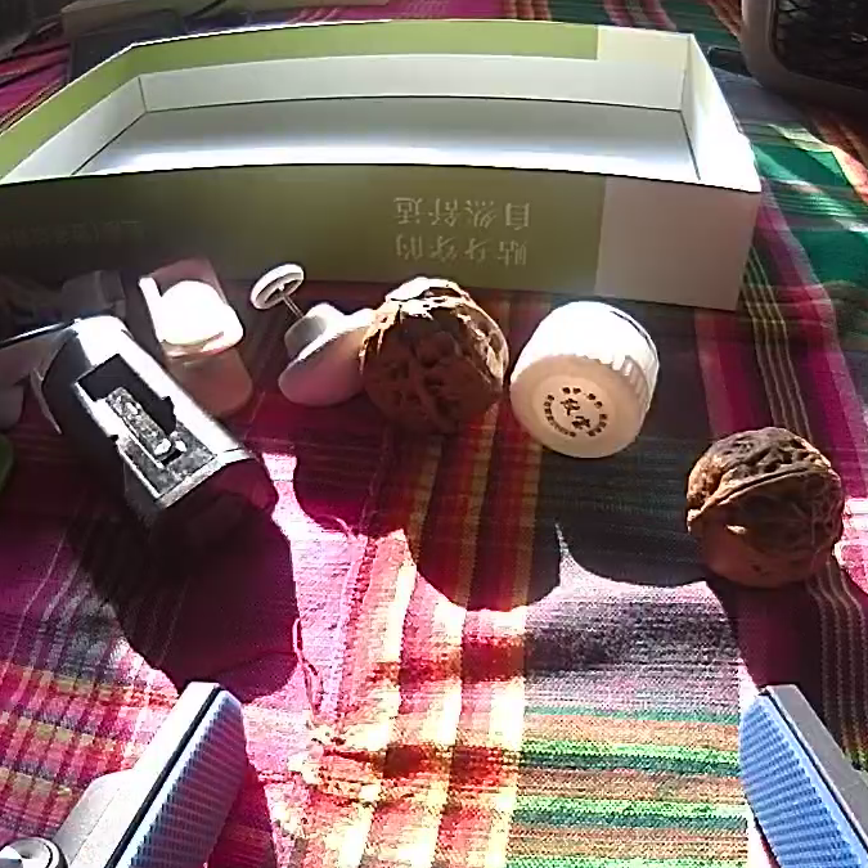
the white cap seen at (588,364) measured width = 2.6 cm
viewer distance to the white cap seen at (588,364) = 14.5 cm
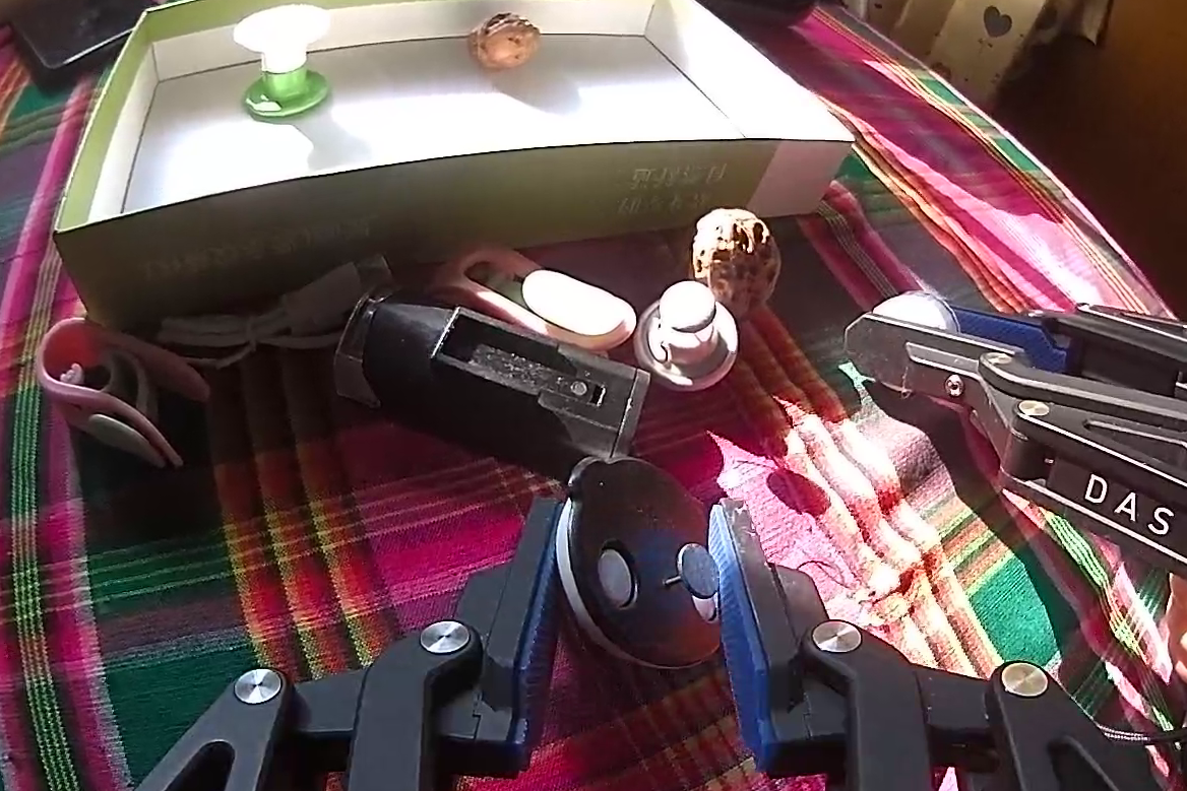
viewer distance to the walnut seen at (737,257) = 16.1 cm
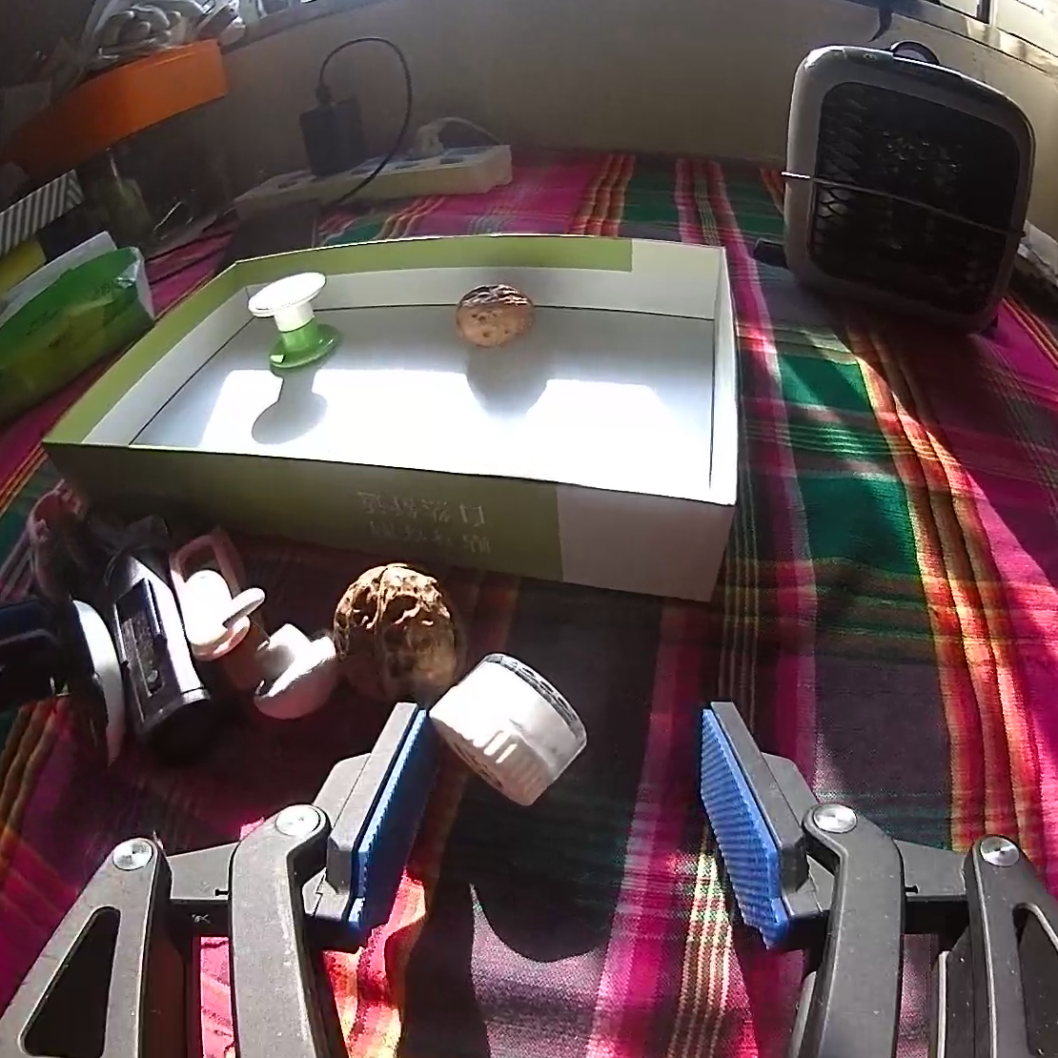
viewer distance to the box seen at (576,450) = 18.3 cm
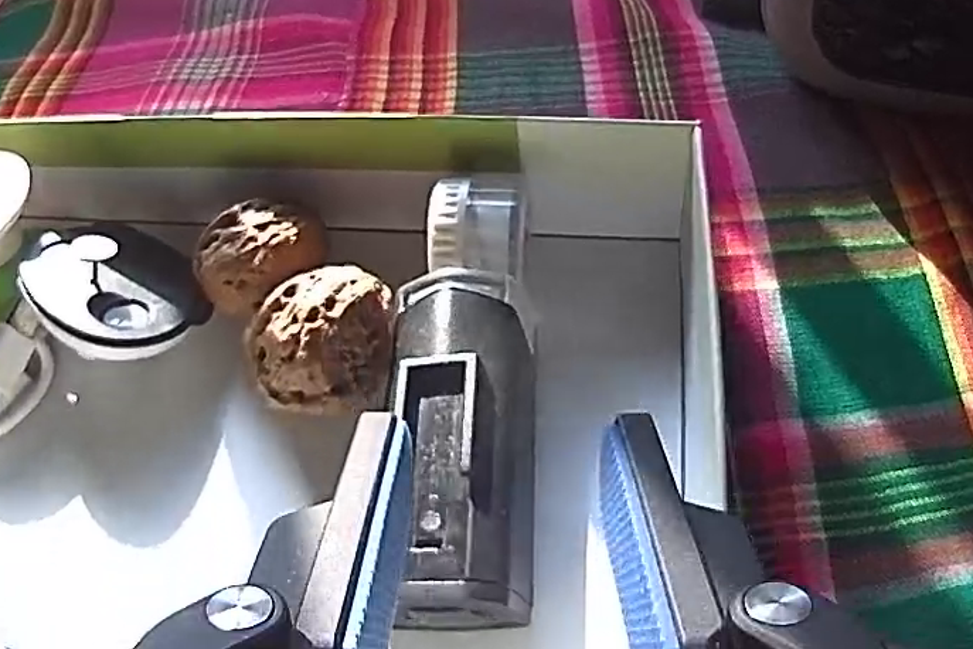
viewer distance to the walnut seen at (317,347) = 15.8 cm
